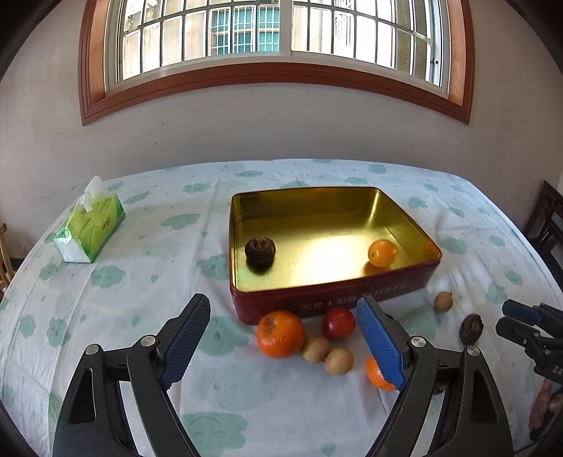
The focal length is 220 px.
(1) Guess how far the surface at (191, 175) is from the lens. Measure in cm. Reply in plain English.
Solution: It's roughly 48.5 centimeters from the lens.
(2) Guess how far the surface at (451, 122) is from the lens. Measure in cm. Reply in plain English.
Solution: It's roughly 58.8 centimeters from the lens.
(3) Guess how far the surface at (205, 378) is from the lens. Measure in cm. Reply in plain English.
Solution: It's roughly 15.2 centimeters from the lens.
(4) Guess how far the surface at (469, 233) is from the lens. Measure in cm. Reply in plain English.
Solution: It's roughly 32.7 centimeters from the lens.
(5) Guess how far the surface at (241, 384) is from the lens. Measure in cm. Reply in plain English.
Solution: It's roughly 15.1 centimeters from the lens.
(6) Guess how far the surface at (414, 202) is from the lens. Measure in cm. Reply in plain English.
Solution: It's roughly 41.0 centimeters from the lens.
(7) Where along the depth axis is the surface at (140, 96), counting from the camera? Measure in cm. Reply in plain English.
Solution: Its depth is about 47.3 centimeters.
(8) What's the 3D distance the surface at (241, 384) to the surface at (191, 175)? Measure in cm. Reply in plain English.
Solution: They're about 47.6 centimeters apart.
